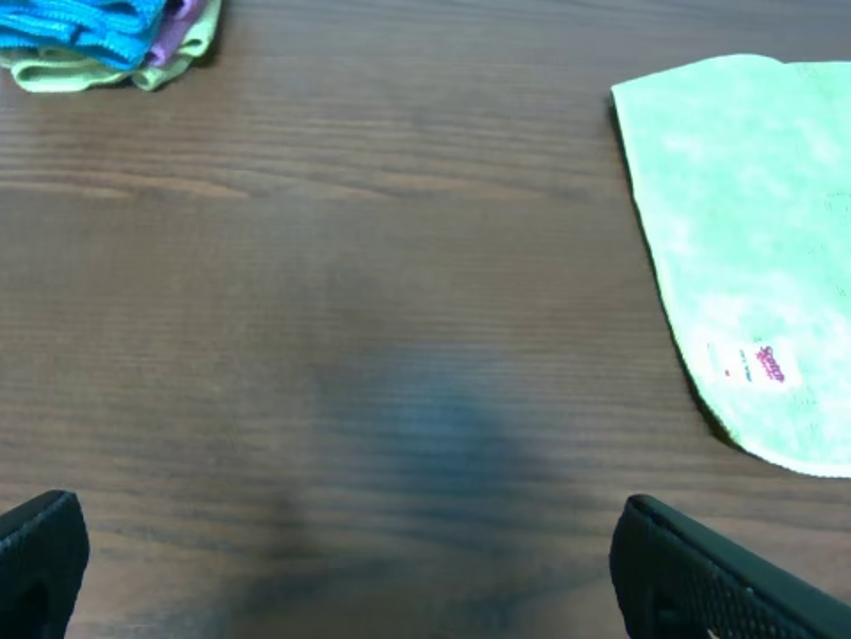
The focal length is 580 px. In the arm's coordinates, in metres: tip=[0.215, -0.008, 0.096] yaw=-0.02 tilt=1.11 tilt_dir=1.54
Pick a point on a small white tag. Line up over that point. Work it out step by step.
Small white tag: at (749, 364)
Where the gripper would land: (330, 637)
Offset right in the image: about 0.178 m
Offset up in the image: about 0.105 m
Image right, in the arm's axes = (cos(yaw), sin(yaw)) = (cos(-0.02), sin(-0.02)) = (1.000, -0.020)
Image up, in the arm's axes = (-sin(yaw), cos(yaw)) = (0.020, 1.000)
Move = offset right * image right + offset up * image up = 0.178 * (1.000, -0.020) + 0.105 * (0.020, 1.000) = (0.180, 0.101) m
Target = tip + move = (0.215, -0.008) + (0.180, 0.101) = (0.395, 0.093) m
Distance to move = sqrt(0.180^2 + 0.101^2) = 0.206 m
Lined up before the move (within 0.02 m)? 0.206 >= 0.02, so no
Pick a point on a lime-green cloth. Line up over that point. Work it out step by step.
Lime-green cloth: at (768, 141)
Where the gripper would land: (330, 637)
Offset right in the image: about 0.256 m
Offset up in the image: about 0.262 m
Image right, in the arm's axes = (cos(yaw), sin(yaw)) = (cos(-0.02), sin(-0.02)) = (1.000, -0.020)
Image up, in the arm's axes = (-sin(yaw), cos(yaw)) = (0.020, 1.000)
Move = offset right * image right + offset up * image up = 0.256 * (1.000, -0.020) + 0.262 * (0.020, 1.000) = (0.261, 0.257) m
Target = tip + move = (0.215, -0.008) + (0.261, 0.257) = (0.476, 0.249) m
Distance to move = sqrt(0.261^2 + 0.257^2) = 0.366 m
Lined up before the move (within 0.02 m)? 0.366 >= 0.02, so no
